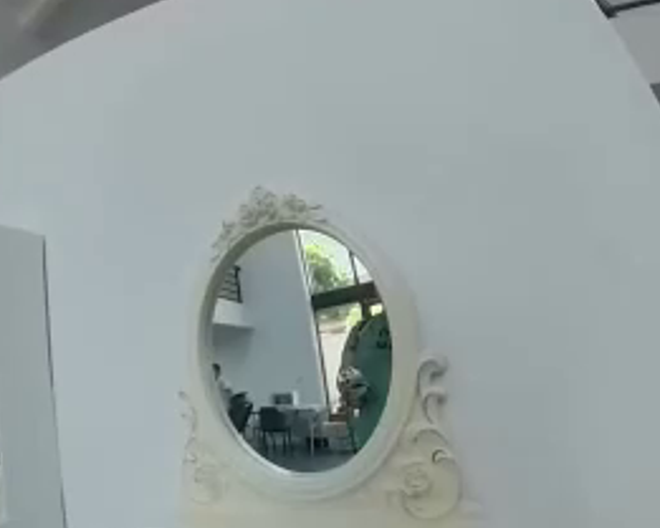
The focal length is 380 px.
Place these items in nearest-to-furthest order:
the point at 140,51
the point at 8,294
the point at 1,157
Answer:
the point at 8,294
the point at 140,51
the point at 1,157

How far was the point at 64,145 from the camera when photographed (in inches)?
52.26

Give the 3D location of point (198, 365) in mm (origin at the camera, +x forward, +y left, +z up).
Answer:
(876, 306, -243)

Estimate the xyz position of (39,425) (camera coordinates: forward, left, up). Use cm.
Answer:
(98.8, 98.1, -56.2)

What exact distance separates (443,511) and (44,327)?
1396 millimetres

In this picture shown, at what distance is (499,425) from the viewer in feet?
2.34

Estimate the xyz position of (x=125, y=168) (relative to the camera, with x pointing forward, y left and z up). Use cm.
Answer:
(115.8, 64.2, 34.9)

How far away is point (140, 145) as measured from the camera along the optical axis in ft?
3.77

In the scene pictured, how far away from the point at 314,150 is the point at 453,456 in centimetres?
70.0

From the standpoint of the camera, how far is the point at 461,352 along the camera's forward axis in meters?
0.76

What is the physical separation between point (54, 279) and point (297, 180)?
1007mm

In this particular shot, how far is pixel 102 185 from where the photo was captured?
46.56 inches

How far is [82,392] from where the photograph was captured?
103.6 cm

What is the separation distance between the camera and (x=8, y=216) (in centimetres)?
142.8

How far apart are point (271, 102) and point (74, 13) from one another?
4.59 metres

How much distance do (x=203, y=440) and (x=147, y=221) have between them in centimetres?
66.9

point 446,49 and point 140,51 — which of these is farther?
point 140,51

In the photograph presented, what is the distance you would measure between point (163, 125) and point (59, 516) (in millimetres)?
1449

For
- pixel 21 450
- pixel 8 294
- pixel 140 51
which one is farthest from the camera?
pixel 140 51

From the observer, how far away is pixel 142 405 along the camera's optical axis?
0.94 m

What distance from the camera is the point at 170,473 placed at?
868 mm

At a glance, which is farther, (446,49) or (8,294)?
(8,294)

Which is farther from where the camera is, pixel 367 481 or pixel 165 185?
pixel 165 185
